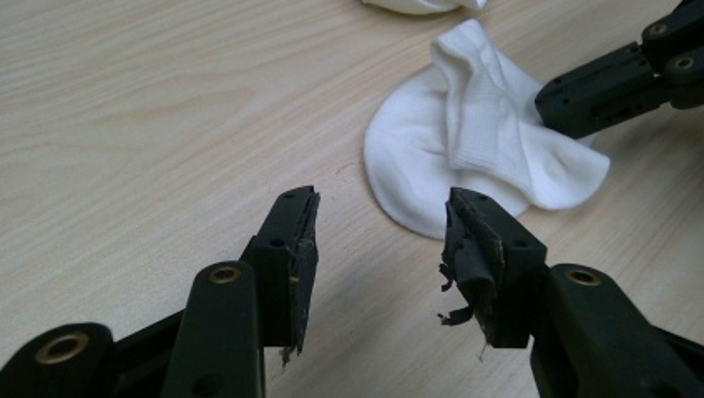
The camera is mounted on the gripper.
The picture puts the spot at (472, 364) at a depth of 11.8 cm.
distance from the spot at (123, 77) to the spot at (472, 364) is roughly 18.8 cm
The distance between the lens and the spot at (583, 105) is 14.9 cm.
